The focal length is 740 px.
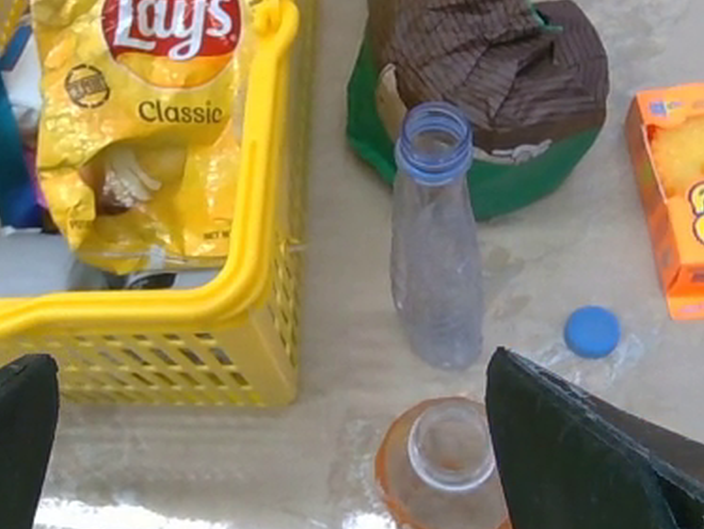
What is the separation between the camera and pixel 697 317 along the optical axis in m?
0.491

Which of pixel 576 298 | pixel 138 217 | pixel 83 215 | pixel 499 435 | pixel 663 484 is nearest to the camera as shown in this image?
pixel 663 484

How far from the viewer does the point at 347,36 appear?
2.090 feet

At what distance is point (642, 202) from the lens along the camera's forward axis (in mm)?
527

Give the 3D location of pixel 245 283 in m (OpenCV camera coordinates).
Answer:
(-0.039, 0.007, 0.268)

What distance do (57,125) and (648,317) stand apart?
14.96 inches

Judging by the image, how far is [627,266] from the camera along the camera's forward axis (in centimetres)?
51.3

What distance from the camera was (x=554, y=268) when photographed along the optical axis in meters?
0.519

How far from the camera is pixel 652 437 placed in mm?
102

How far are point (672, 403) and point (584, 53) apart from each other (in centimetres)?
21.8

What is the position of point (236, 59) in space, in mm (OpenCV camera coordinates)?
(-68, -121, 433)

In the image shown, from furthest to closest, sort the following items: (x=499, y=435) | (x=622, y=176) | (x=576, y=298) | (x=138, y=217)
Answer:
(x=622, y=176) > (x=576, y=298) > (x=138, y=217) > (x=499, y=435)

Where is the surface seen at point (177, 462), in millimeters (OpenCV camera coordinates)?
(-117, 133, 487)

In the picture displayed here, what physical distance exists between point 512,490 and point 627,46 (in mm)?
538

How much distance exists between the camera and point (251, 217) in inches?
11.02

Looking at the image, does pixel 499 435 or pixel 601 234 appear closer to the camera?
pixel 499 435

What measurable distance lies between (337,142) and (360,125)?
0.050m

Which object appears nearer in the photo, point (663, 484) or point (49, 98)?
point (663, 484)

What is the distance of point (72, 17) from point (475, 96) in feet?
0.759

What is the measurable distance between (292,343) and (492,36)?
0.728 ft

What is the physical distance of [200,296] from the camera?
10.54 inches

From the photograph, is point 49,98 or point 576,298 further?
point 576,298

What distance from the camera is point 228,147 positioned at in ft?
1.429
